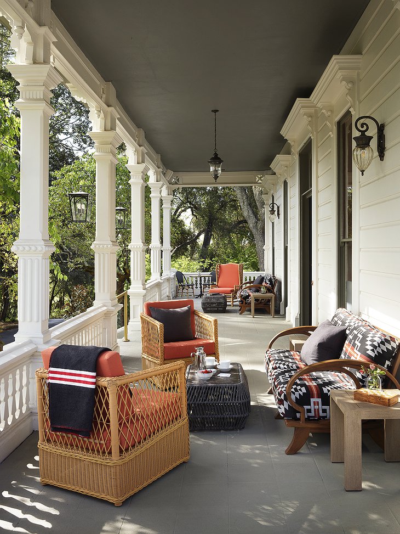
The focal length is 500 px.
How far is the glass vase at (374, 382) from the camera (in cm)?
304.3
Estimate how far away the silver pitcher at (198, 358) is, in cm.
412.1
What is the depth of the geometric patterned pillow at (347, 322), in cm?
438.3
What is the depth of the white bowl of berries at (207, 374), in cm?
395.3
